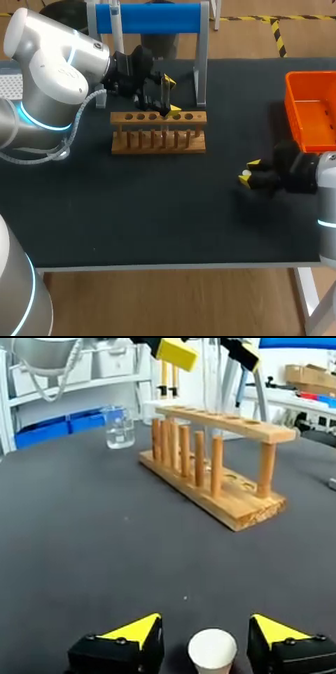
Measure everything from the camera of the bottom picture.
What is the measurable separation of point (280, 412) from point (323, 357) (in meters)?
1.579

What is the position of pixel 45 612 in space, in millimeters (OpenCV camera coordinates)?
(-89, 71, 151)

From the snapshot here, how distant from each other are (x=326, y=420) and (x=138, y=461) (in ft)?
10.855

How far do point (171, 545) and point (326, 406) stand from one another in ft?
6.929

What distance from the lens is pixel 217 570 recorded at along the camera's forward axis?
17.5cm

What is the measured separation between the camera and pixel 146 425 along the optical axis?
710mm

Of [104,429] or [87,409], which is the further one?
[87,409]

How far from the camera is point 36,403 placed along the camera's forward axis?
1926 mm

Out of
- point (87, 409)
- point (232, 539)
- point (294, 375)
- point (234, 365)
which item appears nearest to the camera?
point (232, 539)

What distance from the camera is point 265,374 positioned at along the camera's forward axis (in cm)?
282.8

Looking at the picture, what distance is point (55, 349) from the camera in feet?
1.057

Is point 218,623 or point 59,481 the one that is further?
point 59,481

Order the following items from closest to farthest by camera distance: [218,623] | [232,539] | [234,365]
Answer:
[218,623]
[232,539]
[234,365]

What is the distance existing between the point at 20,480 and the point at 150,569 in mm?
354

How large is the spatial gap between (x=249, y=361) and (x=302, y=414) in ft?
11.333

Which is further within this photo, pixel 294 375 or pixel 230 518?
pixel 294 375

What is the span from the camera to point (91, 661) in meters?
0.066

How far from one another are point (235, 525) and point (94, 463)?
0.296 meters

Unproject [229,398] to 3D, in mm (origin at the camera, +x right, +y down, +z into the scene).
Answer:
(117, -221, 466)

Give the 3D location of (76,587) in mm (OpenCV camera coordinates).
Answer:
(-69, 58, 171)

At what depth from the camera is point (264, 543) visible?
0.196 metres

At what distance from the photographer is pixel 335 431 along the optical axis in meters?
2.744

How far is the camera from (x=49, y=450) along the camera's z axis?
1.899 feet
